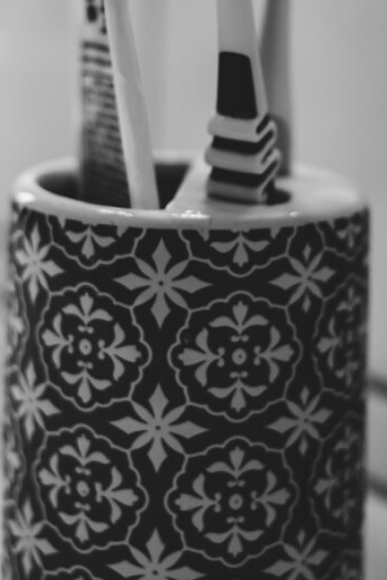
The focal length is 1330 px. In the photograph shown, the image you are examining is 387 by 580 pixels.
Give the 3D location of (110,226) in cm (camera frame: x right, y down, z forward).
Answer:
(-2, -1, 30)

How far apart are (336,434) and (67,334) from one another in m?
0.07

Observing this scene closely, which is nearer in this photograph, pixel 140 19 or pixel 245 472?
pixel 245 472

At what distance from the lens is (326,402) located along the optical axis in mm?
318

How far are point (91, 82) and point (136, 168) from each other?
36 mm

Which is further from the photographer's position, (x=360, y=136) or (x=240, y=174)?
(x=360, y=136)

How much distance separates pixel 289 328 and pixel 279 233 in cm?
2

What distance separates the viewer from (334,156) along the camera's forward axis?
0.50m

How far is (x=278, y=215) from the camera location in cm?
30

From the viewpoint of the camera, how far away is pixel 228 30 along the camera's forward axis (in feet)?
0.99

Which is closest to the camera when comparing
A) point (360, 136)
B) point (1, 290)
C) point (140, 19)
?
point (360, 136)

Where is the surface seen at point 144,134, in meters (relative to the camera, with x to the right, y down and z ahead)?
(-0.01, -0.04, 0.32)

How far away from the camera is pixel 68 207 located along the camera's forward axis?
0.31m

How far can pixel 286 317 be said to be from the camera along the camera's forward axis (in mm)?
305

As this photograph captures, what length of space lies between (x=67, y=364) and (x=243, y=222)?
53 mm

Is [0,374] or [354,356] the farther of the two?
[0,374]

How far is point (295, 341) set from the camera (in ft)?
1.01

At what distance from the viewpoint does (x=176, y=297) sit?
0.30 metres

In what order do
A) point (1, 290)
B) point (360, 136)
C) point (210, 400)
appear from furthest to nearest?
point (1, 290) → point (360, 136) → point (210, 400)

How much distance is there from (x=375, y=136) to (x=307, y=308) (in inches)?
7.1

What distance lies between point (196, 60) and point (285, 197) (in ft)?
0.77

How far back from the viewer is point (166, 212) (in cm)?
30

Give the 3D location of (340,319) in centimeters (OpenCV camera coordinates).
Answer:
(4, 1, 32)
